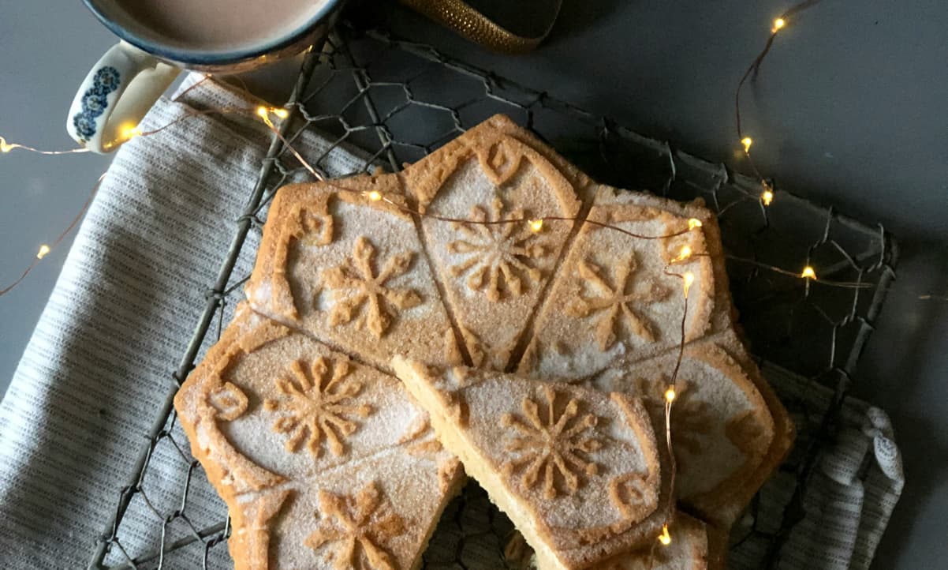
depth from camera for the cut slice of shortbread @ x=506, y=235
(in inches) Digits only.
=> 18.0
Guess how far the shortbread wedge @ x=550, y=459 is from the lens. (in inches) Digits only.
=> 16.3
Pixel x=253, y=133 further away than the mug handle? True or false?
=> True.
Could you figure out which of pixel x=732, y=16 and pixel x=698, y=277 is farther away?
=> pixel x=732, y=16
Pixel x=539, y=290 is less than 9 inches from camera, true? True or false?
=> False.
